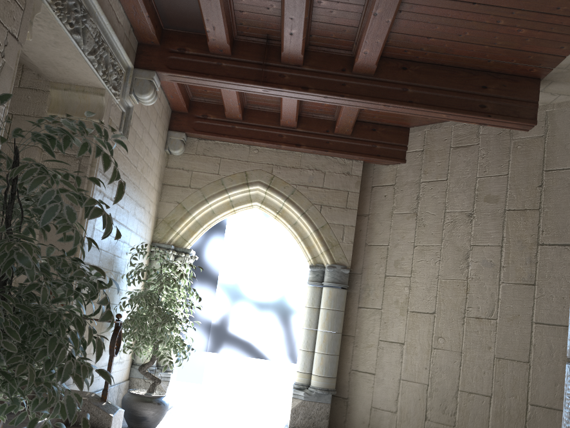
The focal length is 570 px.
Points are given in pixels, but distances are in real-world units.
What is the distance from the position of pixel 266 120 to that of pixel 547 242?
3.07 m

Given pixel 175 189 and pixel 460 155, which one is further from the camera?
pixel 175 189

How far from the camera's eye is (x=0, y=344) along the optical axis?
151cm

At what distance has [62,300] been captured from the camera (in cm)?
180

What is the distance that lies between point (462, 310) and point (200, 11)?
345cm

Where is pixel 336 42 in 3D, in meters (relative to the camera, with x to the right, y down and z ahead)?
(0.42, -1.37, 4.65)

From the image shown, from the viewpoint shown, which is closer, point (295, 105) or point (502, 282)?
point (502, 282)

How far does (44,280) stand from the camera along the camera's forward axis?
5.29 feet

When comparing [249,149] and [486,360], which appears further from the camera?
[249,149]

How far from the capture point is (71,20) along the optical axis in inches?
132

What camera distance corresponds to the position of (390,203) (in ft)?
20.2

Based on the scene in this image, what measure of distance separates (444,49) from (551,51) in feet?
2.54

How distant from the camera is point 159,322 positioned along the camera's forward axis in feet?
16.1

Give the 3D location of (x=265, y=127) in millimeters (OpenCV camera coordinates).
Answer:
(-209, -921, 6186)

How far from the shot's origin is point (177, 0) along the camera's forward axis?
4.34 m

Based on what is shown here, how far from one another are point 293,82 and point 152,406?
9.65 feet

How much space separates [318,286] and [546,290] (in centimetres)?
239

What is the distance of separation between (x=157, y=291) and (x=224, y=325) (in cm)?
283

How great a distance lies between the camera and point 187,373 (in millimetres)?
11700

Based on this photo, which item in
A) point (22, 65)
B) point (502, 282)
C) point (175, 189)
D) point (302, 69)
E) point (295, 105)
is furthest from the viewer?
point (175, 189)

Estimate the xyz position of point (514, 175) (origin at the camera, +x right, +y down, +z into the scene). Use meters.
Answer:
(2.12, -0.35, 5.25)

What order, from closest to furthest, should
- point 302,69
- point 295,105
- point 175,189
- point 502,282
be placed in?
point 302,69, point 502,282, point 295,105, point 175,189

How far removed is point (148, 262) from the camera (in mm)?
6021
